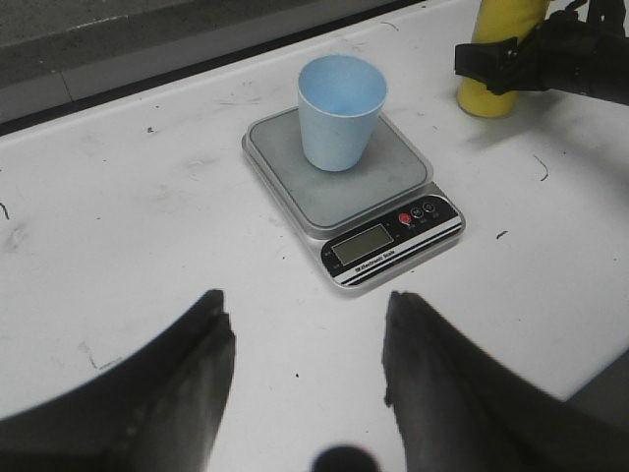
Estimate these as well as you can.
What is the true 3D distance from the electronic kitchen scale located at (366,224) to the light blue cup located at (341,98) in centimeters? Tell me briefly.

Looks like 11.7 centimetres.

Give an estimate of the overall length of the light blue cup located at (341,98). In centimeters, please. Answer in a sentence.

It's about 9.9 centimetres long.

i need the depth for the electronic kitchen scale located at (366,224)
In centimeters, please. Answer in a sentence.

Its depth is about 43.3 centimetres.

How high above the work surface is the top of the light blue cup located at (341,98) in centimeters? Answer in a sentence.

It reaches 12.1 centimetres.

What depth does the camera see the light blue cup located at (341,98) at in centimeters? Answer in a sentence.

Its depth is about 44.2 centimetres.

